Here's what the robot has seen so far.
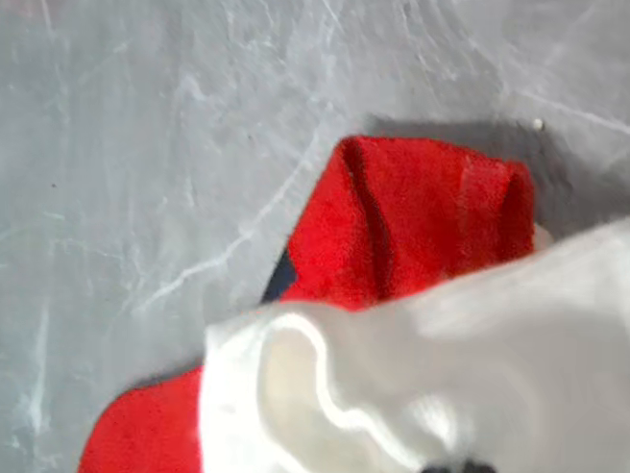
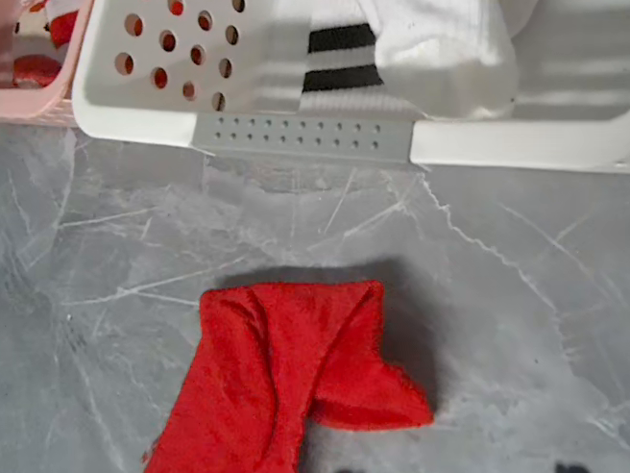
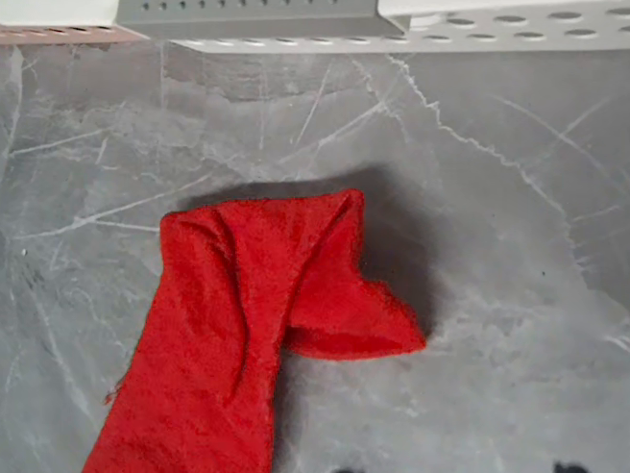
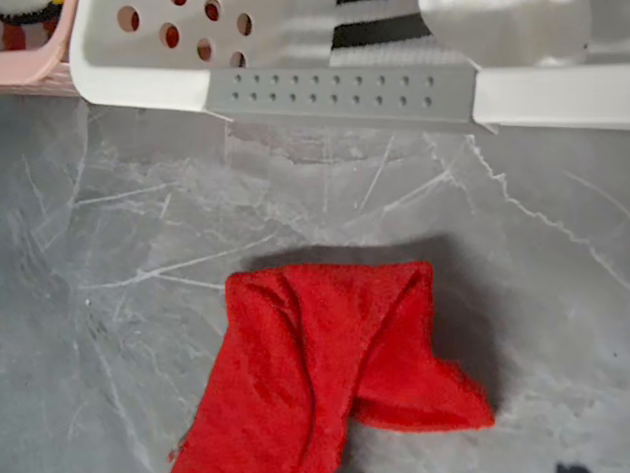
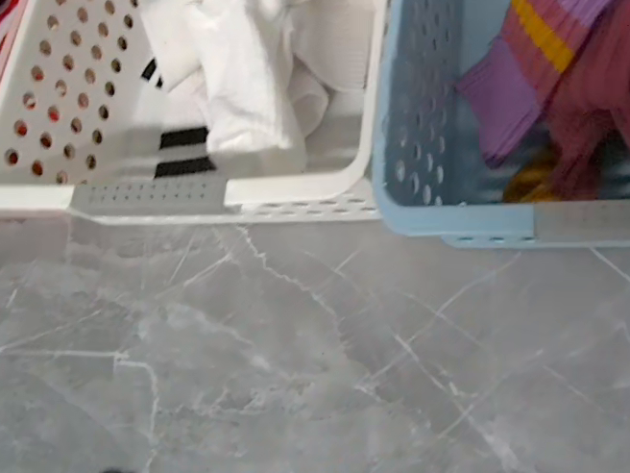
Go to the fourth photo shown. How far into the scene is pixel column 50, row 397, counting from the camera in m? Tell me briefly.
Estimated at 0.350 m.
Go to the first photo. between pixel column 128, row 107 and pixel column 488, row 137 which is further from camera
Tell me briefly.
The more distant is pixel column 128, row 107.
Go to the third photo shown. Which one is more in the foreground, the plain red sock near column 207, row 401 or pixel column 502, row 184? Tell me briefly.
It's pixel column 502, row 184.
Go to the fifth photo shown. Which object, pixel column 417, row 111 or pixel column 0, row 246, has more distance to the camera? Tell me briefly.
Pixel column 0, row 246 is the more distant one.
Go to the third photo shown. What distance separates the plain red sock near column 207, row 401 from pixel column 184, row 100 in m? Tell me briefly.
0.113 m or so.
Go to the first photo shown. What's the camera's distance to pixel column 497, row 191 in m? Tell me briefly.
0.160 m.
